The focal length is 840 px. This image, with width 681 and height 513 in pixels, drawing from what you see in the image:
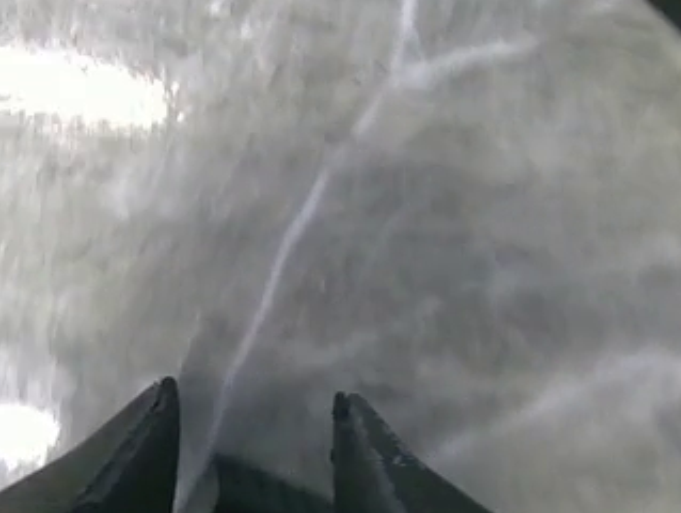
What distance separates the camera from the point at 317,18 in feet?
0.512

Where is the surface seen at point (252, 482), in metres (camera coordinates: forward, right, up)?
(0.161, -0.017, -0.044)

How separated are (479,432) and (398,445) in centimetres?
5.9

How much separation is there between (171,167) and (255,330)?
3.4cm

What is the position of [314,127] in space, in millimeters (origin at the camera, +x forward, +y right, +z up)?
(158, -5, 24)

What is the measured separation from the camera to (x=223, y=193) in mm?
156

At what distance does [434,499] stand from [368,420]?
3.3 centimetres

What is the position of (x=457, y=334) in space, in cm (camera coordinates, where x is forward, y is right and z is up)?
(16.7, 2.3, -1.6)

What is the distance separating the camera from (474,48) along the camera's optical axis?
162 mm

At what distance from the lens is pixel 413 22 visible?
0.160m

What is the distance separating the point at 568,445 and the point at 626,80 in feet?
0.242

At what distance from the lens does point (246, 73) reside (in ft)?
0.507

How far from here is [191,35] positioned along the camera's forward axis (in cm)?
15.2

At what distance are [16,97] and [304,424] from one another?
0.266ft

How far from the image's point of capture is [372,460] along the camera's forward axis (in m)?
0.107

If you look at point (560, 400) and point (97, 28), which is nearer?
point (97, 28)

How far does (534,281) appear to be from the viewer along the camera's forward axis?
0.169 metres

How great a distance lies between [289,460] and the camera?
0.533 feet
